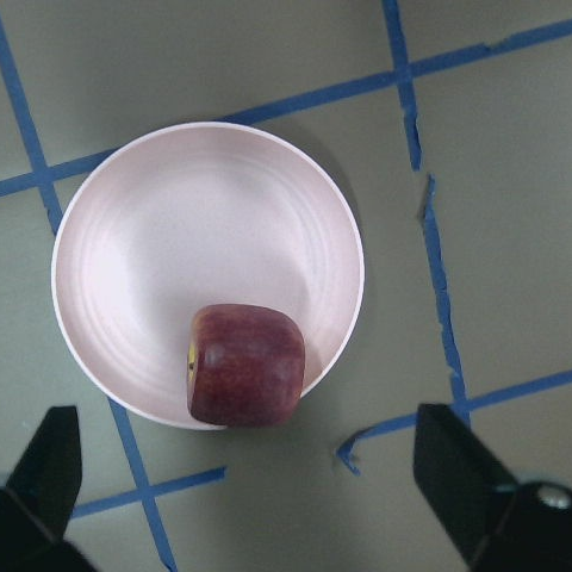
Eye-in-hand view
The gap from the gripper tips to the apple is around 15 cm.
